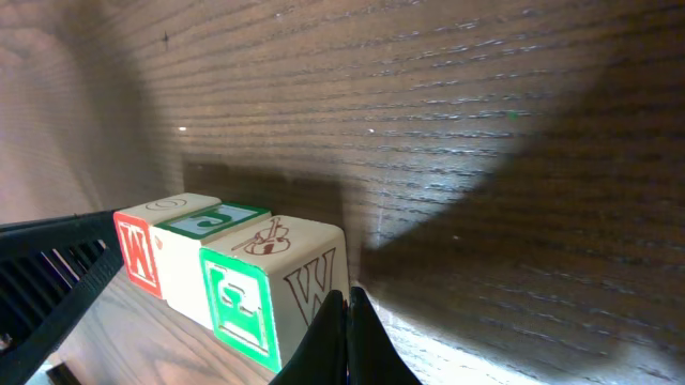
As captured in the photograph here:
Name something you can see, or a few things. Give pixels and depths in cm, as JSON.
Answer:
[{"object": "cream block", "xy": [183, 280], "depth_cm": 10.2}, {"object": "green block", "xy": [241, 299], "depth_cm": 8.5}]

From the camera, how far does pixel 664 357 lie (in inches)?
2.40

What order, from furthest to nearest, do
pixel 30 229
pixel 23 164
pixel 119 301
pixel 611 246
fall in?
pixel 23 164
pixel 119 301
pixel 30 229
pixel 611 246

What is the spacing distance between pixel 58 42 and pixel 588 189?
0.272 m

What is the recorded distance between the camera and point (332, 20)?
0.086 metres

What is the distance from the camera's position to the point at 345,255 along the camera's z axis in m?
0.100

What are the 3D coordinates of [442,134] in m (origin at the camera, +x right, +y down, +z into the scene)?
(0.023, -0.012, 0.076)

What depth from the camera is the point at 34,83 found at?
256mm

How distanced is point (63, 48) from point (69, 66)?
11mm

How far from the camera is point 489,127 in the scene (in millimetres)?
70

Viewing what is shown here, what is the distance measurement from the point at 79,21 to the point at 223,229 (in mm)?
164

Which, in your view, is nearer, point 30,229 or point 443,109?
point 443,109

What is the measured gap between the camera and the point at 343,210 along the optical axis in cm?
9.9

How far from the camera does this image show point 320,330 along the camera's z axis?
0.069 metres

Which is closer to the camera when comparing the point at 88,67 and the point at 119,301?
the point at 88,67

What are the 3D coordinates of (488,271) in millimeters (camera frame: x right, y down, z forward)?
(33, 18, 77)

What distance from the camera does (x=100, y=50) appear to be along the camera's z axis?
0.173 metres

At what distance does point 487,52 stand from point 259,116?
0.230 feet
